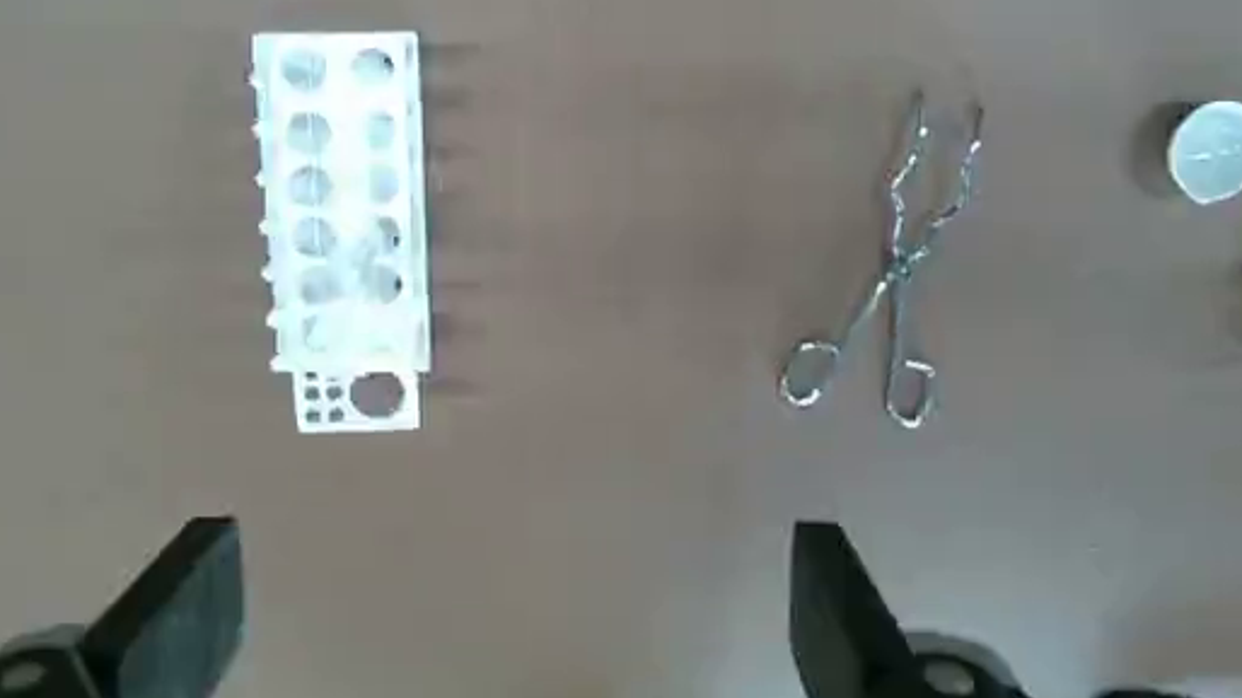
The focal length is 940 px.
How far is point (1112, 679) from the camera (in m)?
0.737
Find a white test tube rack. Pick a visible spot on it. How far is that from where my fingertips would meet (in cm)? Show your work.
Where the fingertips would meet: at (522, 534), depth ≈ 15.6 cm
White test tube rack: at (339, 228), depth ≈ 51.0 cm
Ahead = object depth - fingertip depth = 51.0 - 15.6 = 35.4 cm
Right of the fingertips ≈ -11.8 cm
Down from the fingertips ≈ -5.2 cm
Straight-line distance = sqrt(ahead^2 + right^2 + down^2) = sqrt(35.4^2 + (-11.8)^2 + (-5.2)^2) = 37.7 cm
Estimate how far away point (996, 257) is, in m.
0.647
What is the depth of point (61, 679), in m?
0.096
